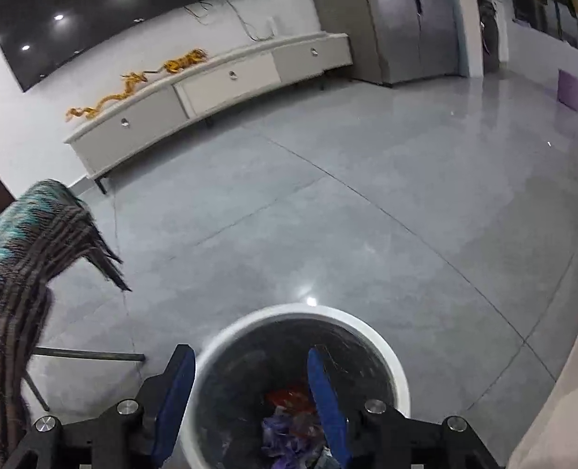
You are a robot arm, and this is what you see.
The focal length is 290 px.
Input: Say the depth of the spot at pixel [267, 301].
A) 67.6 cm
B) 32.8 cm
Output: A)
Input: Say the depth of the spot at pixel [421, 217].
A) 78.4 cm
B) 41.3 cm
C) 21.7 cm
D) 11.4 cm
Output: A)
Input: Say the depth of the spot at pixel [208, 414].
A) 40.0 cm
B) 28.5 cm
C) 14.5 cm
D) 20.4 cm
Output: B)
Input: Say the depth of the spot at pixel [256, 427].
A) 16.9 cm
B) 8.1 cm
C) 35.3 cm
Output: C)
Input: Say the depth of the spot at pixel [369, 81].
A) 89.9 cm
B) 174.1 cm
C) 46.4 cm
D) 337.2 cm
Output: B)
Input: Say the depth of the spot at pixel [482, 265].
A) 130.3 cm
B) 62.8 cm
Output: B)
Input: What's the camera's distance to the spot at pixel [363, 123]?
A) 207.8 cm
B) 129.0 cm
Output: B)
Input: How far is the spot at pixel [256, 427] from the spot at pixel [267, 301]?
A) 16.9 cm
B) 34.5 cm
C) 143.4 cm
D) 70.3 cm
Output: B)
